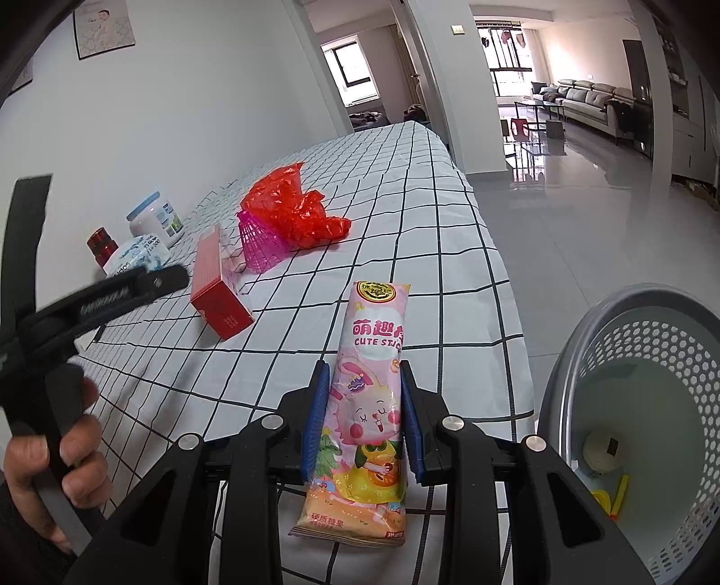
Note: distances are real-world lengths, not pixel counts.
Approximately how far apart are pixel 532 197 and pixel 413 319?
2.02 meters

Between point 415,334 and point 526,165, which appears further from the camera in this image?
point 526,165

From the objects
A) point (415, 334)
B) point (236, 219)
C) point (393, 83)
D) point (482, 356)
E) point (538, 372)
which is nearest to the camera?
point (482, 356)

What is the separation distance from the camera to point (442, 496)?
0.331 ft

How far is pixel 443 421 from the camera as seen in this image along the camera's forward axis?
0.08 meters

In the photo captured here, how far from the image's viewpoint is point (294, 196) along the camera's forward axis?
0.29 meters

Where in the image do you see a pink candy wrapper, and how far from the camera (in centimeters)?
(369, 405), 9.9 centimeters

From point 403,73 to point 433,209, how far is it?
5933 millimetres

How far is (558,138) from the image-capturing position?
99.60 inches

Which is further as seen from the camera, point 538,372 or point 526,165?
point 526,165

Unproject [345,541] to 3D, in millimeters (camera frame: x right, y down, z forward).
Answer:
(-5, 78, 68)

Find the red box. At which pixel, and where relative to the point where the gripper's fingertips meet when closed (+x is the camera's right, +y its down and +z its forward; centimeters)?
(216, 288), offset (-12.0, -5.2, 7.6)

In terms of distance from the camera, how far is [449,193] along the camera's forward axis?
305 millimetres

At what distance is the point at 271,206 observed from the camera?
287 mm

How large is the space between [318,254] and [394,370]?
0.20 metres

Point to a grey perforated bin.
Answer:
(638, 427)

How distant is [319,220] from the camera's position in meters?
0.28

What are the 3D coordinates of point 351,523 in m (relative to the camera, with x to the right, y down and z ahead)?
(-0.003, 0.070, 0.069)

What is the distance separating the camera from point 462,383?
13.9 centimetres

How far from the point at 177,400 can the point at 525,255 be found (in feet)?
4.88
